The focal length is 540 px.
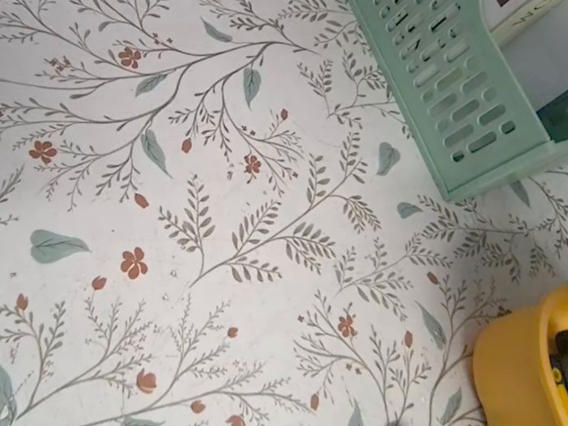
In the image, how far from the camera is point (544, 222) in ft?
1.585

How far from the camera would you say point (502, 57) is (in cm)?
37.7

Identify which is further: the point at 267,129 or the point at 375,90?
the point at 375,90

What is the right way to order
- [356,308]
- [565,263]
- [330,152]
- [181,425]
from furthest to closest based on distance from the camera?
[565,263], [330,152], [356,308], [181,425]

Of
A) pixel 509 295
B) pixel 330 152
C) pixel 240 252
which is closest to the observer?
pixel 240 252

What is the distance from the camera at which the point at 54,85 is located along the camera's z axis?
0.995ft

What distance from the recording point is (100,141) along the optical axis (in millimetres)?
308

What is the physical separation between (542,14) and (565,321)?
18.7 cm

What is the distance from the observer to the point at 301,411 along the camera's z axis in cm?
32.0

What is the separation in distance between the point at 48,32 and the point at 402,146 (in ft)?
0.877

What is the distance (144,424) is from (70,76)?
0.625 feet

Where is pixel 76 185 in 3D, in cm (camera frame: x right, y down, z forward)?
(-11.9, -1.5, 29.2)

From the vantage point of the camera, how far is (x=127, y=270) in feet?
0.960

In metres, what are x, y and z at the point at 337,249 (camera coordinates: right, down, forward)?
(0.030, 0.021, 0.371)

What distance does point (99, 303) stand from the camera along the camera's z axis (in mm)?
279

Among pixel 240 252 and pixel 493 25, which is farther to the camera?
pixel 493 25

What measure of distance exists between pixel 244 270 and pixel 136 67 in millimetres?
139

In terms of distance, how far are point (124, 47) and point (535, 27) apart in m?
0.275

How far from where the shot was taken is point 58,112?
11.79 inches

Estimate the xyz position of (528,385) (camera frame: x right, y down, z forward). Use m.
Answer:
(0.129, 0.087, 0.343)

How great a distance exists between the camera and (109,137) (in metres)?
0.312

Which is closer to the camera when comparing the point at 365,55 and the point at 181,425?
the point at 181,425

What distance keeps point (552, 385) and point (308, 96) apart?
21.6 cm
